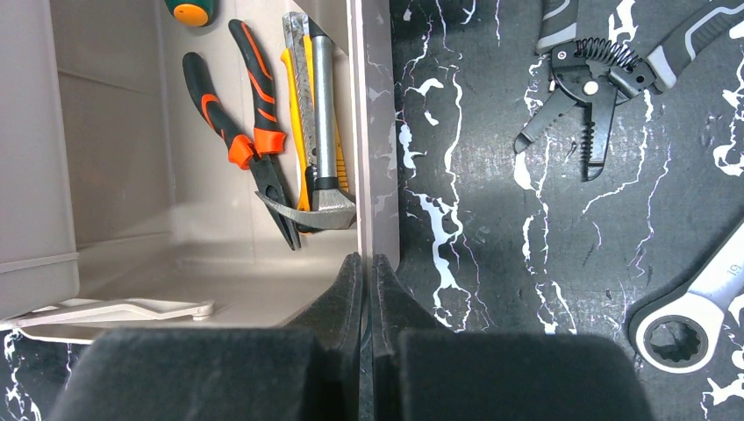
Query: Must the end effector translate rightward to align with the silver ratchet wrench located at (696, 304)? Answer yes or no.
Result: Yes.
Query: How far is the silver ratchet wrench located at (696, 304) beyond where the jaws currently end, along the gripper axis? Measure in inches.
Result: 0.3 inches.
